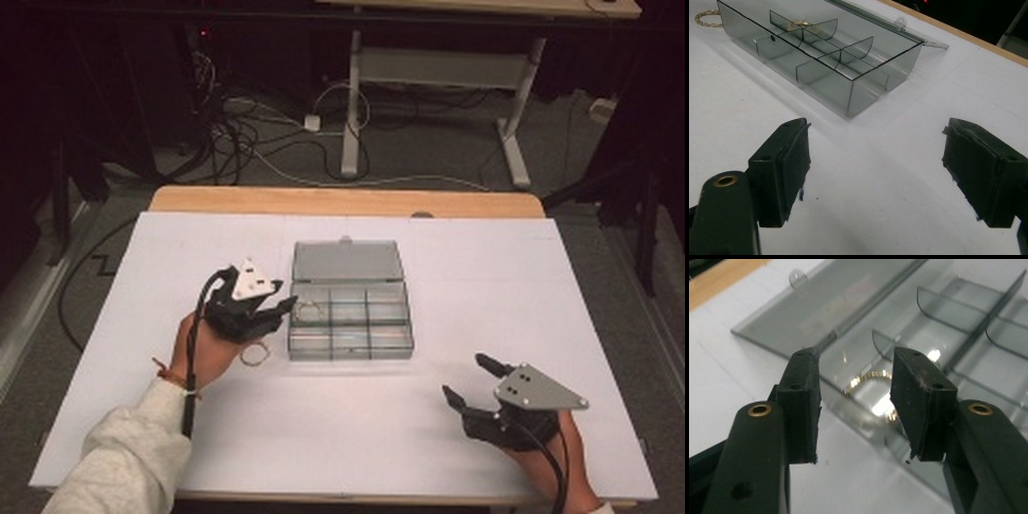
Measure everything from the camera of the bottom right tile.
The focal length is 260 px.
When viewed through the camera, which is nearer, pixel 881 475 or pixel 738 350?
pixel 881 475

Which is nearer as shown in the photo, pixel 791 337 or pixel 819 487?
pixel 819 487

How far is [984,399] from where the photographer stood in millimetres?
183

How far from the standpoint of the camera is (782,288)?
28.0 cm

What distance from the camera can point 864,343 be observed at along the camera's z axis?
22.3cm

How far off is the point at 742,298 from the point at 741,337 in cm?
6.3

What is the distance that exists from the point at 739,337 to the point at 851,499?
18.3 centimetres

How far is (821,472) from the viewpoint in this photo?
16.4 centimetres

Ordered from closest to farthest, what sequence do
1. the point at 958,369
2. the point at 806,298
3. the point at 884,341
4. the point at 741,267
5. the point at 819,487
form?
the point at 819,487
the point at 958,369
the point at 884,341
the point at 806,298
the point at 741,267

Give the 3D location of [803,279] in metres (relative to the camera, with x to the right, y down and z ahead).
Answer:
(-0.062, -0.119, 0.286)

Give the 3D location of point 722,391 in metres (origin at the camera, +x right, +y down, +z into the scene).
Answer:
(-0.113, 0.004, 0.209)

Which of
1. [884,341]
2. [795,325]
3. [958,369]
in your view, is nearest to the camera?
[958,369]

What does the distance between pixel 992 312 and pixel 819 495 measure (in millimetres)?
176

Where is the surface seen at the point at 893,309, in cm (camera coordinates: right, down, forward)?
(3.2, -7.1, 24.3)

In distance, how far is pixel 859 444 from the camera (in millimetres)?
173

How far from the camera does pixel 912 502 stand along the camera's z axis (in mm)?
151

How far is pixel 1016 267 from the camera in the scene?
0.218m

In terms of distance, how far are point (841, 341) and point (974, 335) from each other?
4.11 inches

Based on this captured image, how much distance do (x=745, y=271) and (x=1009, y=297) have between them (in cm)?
30.9

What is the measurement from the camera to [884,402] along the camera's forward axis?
18.9 cm

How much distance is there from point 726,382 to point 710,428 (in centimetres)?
4.2

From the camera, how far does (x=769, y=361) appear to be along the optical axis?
222 millimetres
